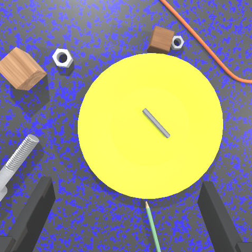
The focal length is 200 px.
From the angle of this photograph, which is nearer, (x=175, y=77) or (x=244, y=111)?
(x=175, y=77)

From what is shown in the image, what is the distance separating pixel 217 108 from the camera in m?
0.325

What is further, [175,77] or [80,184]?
[80,184]

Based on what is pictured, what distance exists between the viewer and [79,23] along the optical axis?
0.317 metres

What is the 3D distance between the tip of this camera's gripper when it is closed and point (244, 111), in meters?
0.313

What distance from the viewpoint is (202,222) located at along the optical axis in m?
0.373

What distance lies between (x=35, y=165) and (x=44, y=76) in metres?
0.150

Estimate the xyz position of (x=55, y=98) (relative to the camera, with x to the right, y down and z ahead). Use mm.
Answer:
(-118, -45, 329)

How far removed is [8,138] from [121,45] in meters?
0.243

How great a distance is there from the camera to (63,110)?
33.2cm

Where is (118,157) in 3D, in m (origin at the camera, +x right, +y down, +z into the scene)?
(-0.014, 0.055, 0.341)

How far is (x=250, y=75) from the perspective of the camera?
0.343m

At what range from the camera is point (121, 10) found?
318 mm

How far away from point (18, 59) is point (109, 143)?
7.18 inches

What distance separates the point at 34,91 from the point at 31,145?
0.287ft

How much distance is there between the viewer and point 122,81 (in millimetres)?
320

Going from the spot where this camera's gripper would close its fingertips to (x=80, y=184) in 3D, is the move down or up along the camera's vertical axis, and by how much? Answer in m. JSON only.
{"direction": "down", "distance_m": 0.061}

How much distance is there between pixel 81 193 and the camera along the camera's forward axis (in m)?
0.352

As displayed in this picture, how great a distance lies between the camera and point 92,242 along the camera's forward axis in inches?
14.38

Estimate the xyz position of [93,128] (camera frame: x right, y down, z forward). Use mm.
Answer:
(-53, 5, 325)

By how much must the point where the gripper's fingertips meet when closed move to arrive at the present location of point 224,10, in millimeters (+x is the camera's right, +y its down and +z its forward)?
(166, -237, 193)

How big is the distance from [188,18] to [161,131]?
7.65 inches

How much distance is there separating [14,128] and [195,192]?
33.7 centimetres
